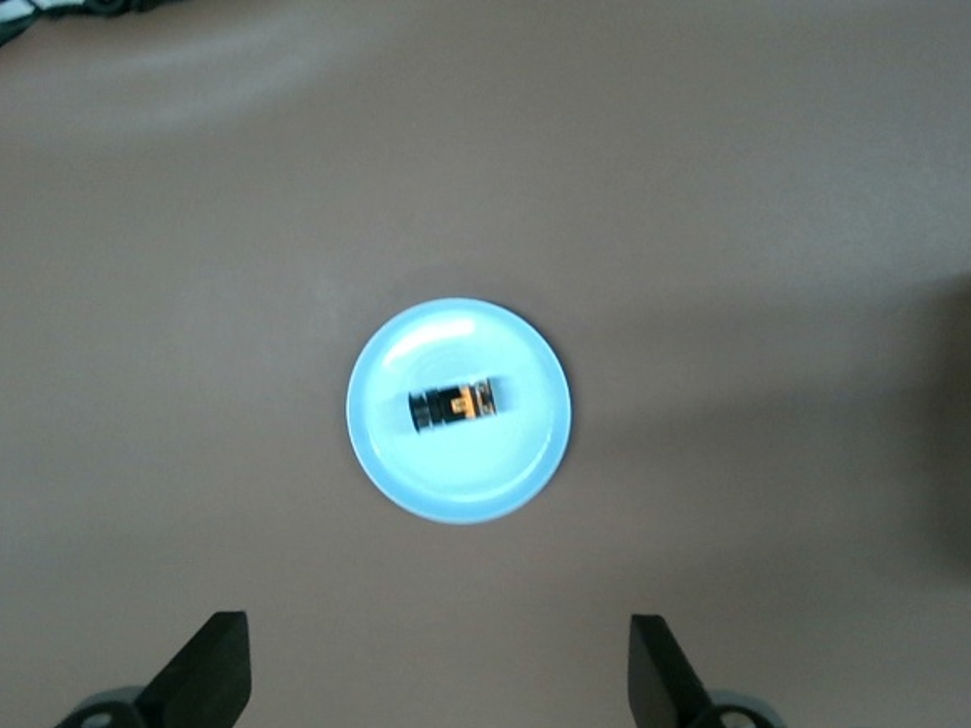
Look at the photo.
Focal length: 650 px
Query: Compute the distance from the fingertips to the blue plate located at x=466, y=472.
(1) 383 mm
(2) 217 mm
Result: 1
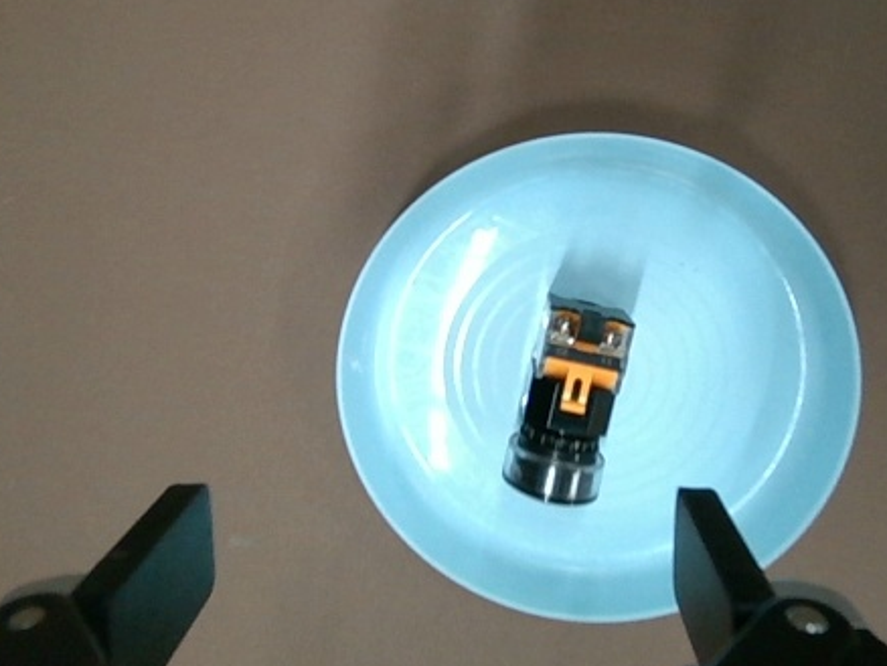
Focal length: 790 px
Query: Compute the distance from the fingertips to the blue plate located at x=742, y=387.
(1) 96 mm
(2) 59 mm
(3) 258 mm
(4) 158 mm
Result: 4
